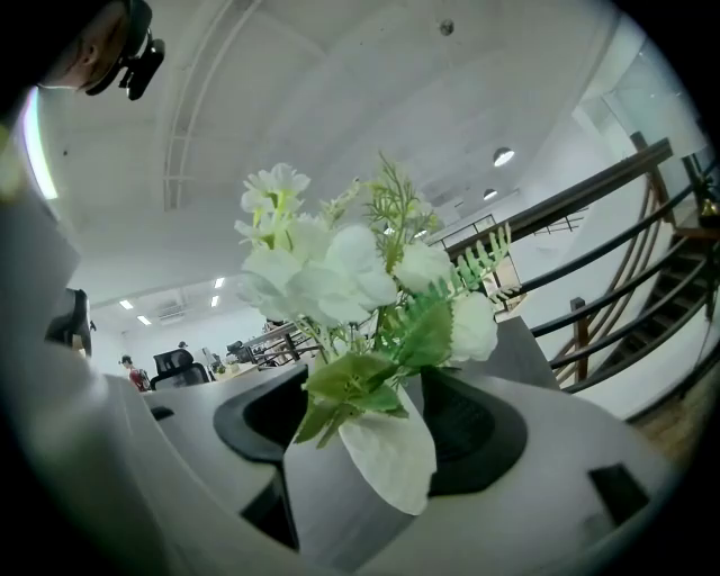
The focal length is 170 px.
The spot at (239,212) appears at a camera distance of 2.7 m.
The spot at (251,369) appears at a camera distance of 1.5 m.
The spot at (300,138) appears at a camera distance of 2.2 m.
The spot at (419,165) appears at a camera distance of 3.9 m.
